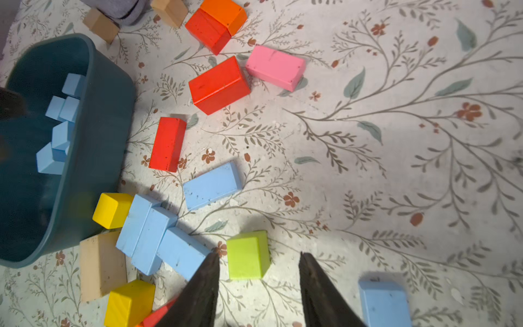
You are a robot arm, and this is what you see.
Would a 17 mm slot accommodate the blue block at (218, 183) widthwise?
No.
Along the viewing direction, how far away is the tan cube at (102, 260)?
It's about 20.0 cm away.
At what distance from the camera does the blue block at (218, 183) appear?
I'd estimate 18.9 cm.
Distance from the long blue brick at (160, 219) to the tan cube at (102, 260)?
Around 7.6 cm.
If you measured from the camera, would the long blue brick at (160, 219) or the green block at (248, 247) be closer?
The green block, by the look of it.
